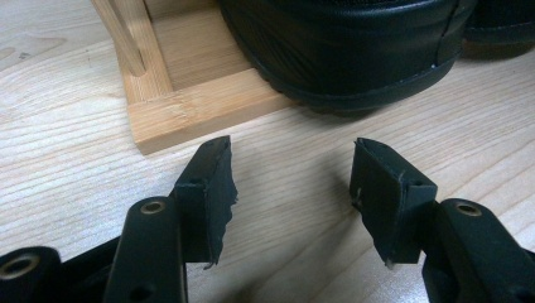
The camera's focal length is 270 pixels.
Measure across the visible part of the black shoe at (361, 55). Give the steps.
True size ≈ 8.2 cm
Opposite edges: (247, 55), (457, 55)
Size in the image = 457 - 247 = 210 px
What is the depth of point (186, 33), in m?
0.145
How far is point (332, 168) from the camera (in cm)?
11.3
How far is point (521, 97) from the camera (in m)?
0.133
